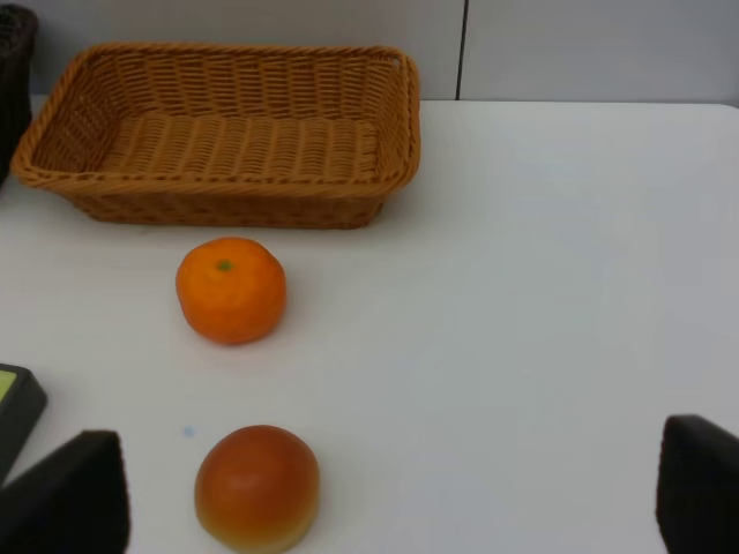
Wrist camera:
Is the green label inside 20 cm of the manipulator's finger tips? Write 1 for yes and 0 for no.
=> 0
